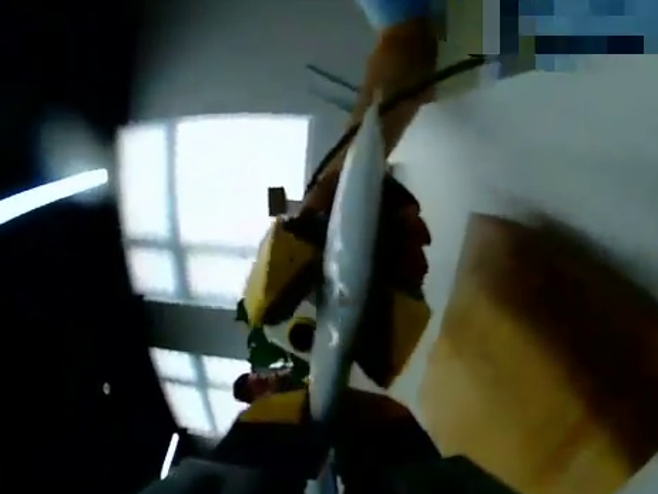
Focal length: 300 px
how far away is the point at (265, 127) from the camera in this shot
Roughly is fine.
Roughly 221 cm.

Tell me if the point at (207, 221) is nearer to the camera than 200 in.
yes

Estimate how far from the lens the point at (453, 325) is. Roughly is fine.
The camera is 23 cm from the point at (453, 325).

